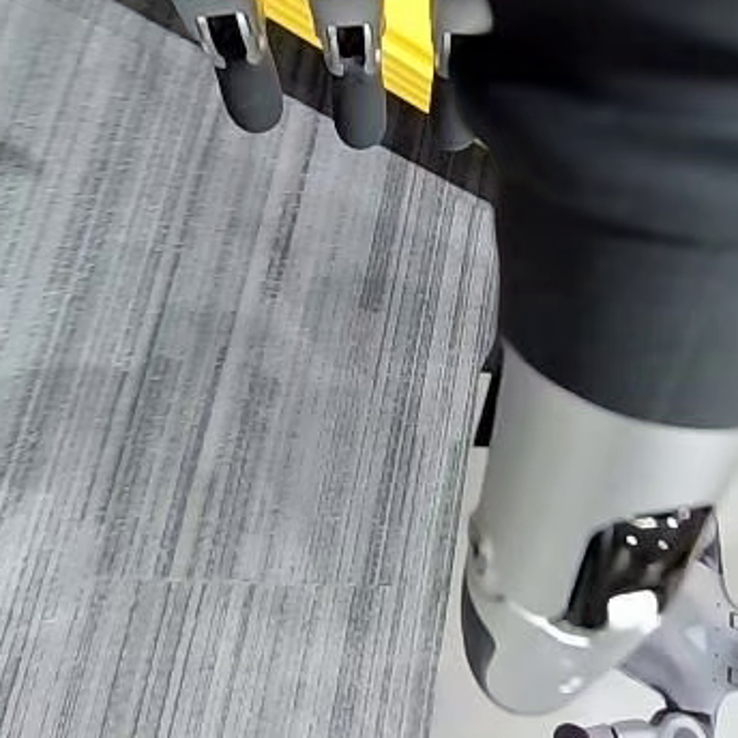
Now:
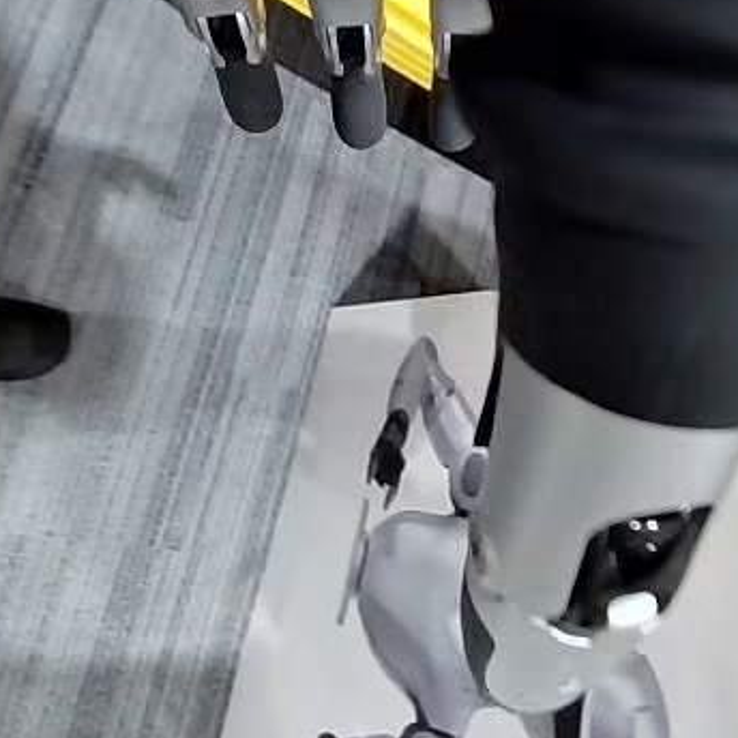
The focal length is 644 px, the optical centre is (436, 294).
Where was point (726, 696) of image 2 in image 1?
out of view
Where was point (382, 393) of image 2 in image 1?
hidden
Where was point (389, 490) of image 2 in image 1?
hidden
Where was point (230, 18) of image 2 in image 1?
on the gripper
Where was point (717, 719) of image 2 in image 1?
out of view
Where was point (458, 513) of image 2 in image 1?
hidden
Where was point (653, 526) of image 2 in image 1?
on the gripper
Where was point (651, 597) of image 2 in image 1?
on the gripper
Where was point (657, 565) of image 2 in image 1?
on the gripper
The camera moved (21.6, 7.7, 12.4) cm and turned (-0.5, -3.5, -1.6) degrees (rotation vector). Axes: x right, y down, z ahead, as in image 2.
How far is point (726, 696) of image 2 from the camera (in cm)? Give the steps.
Match in image 1: out of view, so can't triangulate
Estimated depth ≈ 25.1 cm
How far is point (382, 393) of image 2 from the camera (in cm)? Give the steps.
Match in image 1: hidden, so can't triangulate
Estimated depth ≈ 54.1 cm
